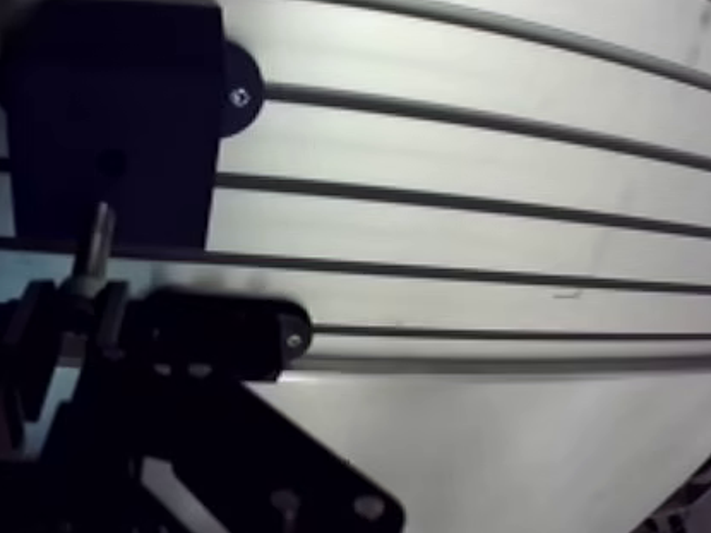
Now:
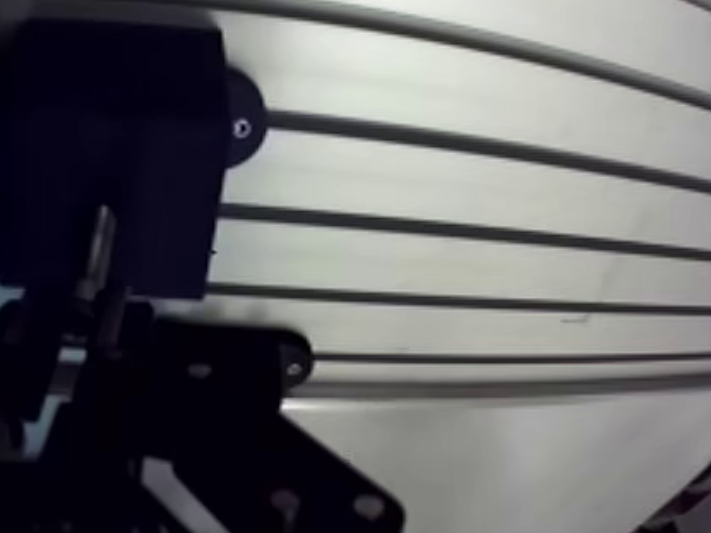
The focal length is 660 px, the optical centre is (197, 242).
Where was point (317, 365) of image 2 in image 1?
[316, 338]
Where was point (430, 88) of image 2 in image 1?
[416, 61]
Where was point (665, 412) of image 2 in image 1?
[664, 394]
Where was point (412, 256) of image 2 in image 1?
[405, 226]
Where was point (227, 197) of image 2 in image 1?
[223, 166]
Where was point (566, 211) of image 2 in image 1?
[553, 183]
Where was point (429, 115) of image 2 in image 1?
[416, 88]
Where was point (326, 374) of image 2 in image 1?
[325, 347]
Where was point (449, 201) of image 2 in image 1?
[439, 172]
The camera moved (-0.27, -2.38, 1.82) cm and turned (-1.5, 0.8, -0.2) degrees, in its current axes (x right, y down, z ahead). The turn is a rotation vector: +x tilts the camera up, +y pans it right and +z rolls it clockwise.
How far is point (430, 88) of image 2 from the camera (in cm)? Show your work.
In image 1: (416, 61)
Lens distortion: too large to triangulate
Estimated depth ≈ 25.7 cm
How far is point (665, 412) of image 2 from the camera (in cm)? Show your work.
In image 1: (664, 394)
Lens distortion: too large to triangulate
Estimated depth ≈ 42.7 cm
